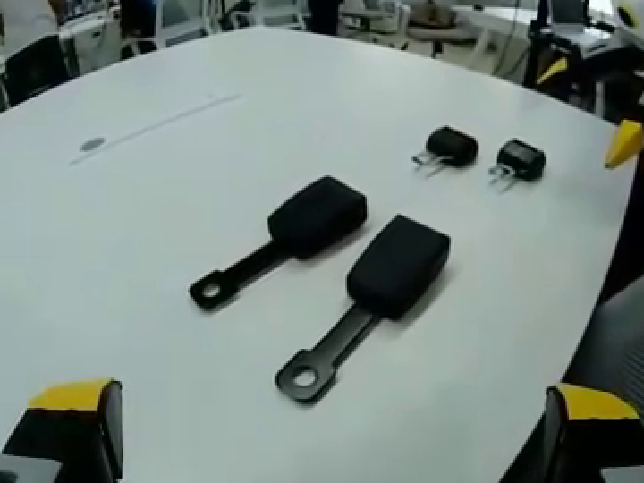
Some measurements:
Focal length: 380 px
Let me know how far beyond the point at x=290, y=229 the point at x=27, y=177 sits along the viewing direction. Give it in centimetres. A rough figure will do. 11 centimeters
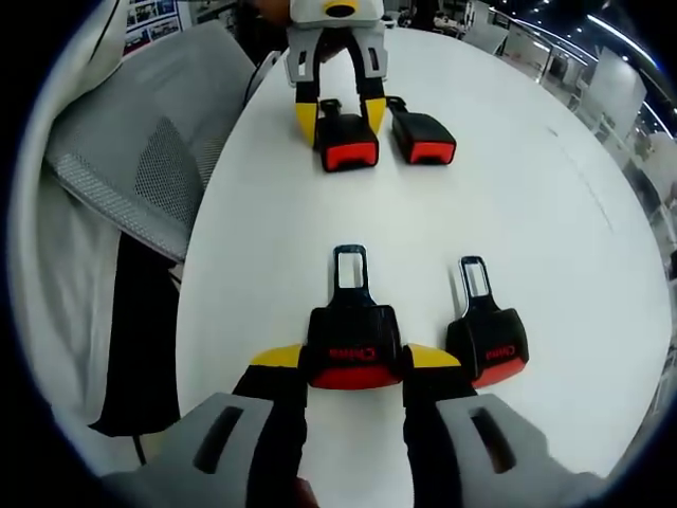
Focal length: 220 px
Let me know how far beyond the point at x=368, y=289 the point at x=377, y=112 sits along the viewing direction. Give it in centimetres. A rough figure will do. 4 centimeters
